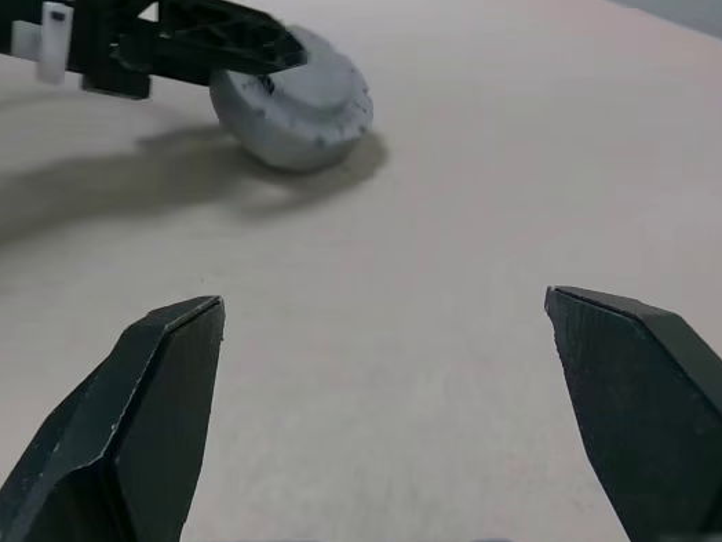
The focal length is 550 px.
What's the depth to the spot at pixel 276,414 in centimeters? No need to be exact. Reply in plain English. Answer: I'd estimate 19 cm.
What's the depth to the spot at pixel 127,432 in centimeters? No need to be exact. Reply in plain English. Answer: I'd estimate 6 cm.
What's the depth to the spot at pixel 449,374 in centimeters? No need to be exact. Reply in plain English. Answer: I'd estimate 21 cm.
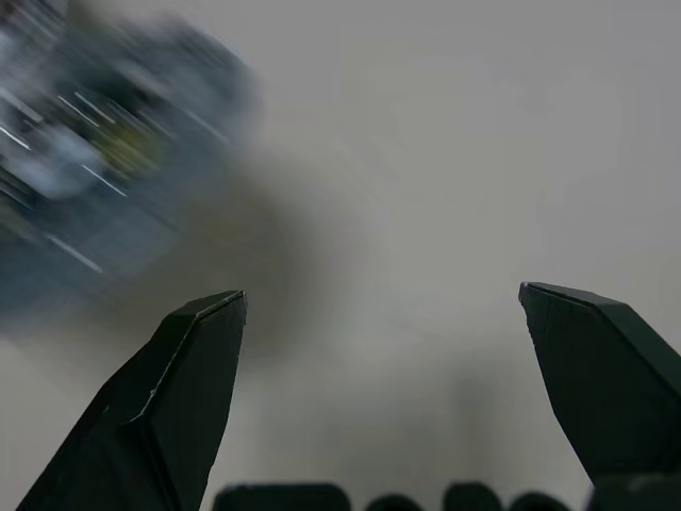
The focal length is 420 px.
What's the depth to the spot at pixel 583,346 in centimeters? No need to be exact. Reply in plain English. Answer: I'd estimate 8 cm.
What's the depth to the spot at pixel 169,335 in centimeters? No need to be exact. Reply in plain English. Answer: I'd estimate 7 cm.
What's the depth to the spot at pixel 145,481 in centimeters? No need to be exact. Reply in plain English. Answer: I'd estimate 6 cm.
